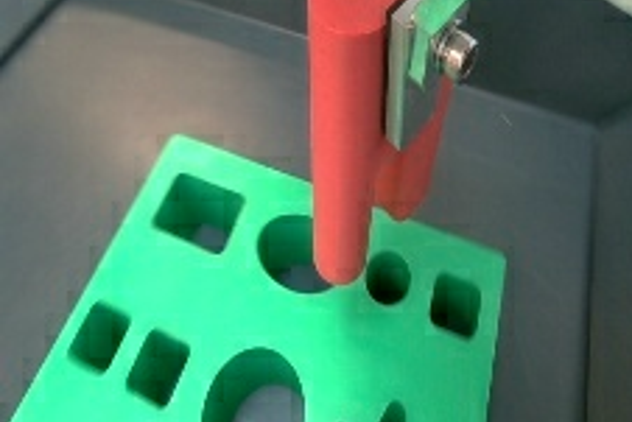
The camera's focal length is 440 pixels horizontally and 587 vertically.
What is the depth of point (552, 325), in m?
0.290
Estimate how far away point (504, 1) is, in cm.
34.5
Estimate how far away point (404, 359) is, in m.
0.233
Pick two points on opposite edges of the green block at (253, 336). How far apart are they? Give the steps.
Real span ≈ 24.2 cm
Opposite edges: (60, 336), (496, 336)
Apparent span = 496 - 60 = 436 px
